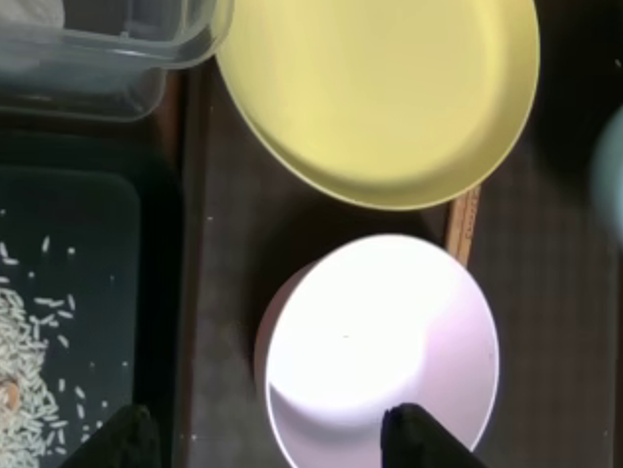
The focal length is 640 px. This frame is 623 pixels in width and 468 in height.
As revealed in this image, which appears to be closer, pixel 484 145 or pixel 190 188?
pixel 190 188

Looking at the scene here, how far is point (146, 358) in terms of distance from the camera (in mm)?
282

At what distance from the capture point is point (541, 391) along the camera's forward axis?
0.389 meters

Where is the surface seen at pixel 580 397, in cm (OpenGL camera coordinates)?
(16.2, -9.9, -40.2)

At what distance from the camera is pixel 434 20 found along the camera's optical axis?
349 millimetres

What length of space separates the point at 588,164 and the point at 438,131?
115 mm

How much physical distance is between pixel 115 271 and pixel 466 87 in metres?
0.212

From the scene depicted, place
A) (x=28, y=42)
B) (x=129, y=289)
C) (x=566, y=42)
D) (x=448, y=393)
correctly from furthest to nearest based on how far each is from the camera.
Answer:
(x=566, y=42) > (x=448, y=393) > (x=129, y=289) > (x=28, y=42)

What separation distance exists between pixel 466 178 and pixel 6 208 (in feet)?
0.753

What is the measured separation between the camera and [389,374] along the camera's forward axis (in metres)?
0.338

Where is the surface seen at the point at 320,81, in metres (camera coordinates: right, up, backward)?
(0.004, 0.077, -0.321)

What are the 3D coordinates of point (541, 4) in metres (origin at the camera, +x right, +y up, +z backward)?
(0.137, 0.138, -0.389)

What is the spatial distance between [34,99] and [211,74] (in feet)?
0.267

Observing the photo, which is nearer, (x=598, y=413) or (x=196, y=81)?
(x=196, y=81)

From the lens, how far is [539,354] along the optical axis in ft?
1.275

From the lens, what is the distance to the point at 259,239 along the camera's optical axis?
310mm

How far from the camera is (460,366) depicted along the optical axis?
335 millimetres

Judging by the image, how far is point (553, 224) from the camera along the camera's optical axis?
0.394m

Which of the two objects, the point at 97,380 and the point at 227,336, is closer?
the point at 97,380

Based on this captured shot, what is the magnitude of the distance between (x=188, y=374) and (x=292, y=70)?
0.506ft

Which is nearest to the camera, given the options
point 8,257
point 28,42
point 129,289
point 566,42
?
point 28,42

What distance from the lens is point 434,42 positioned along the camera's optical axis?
0.349 metres

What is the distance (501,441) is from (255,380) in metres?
0.158
